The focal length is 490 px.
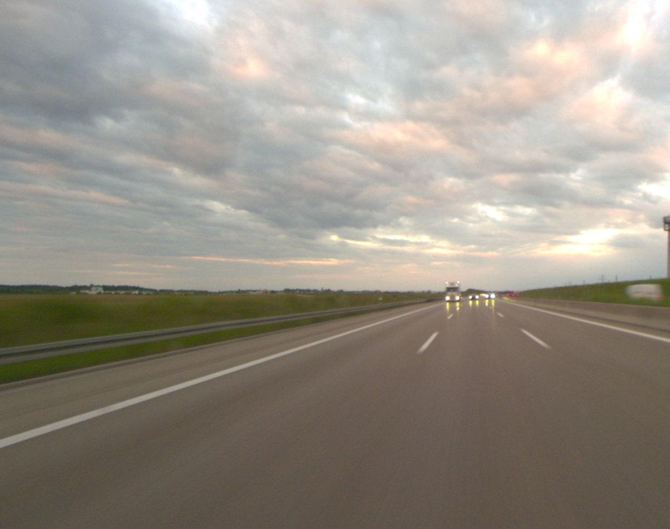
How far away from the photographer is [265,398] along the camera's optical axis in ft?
28.7

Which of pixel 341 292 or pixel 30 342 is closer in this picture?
pixel 30 342

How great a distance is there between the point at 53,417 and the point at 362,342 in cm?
1039

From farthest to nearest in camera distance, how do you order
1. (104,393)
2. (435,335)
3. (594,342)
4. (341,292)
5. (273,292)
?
(341,292) → (273,292) → (435,335) → (594,342) → (104,393)

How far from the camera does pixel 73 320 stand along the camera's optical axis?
17315 mm

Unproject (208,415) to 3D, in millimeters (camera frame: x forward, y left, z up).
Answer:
(7821, 1713, -2224)

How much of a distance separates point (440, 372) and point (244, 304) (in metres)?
19.5

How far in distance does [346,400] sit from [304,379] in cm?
255

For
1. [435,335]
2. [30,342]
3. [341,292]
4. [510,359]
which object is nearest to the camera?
[510,359]

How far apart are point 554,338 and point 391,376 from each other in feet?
28.4

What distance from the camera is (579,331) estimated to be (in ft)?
58.3

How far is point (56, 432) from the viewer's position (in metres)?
7.59

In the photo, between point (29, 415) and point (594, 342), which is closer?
point (29, 415)

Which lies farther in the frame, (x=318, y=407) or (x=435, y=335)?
(x=435, y=335)

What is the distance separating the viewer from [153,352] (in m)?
16.1

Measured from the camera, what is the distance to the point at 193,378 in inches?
460

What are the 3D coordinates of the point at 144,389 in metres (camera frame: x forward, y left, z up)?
(10.57, 3.41, -2.43)

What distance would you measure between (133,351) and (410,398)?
9510 millimetres

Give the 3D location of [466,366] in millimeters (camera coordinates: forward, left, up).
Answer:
(10657, -2986, -2297)

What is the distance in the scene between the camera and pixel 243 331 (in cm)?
2196

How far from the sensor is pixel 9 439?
742 centimetres

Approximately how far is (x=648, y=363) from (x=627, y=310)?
12043 millimetres

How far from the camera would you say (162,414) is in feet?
27.0
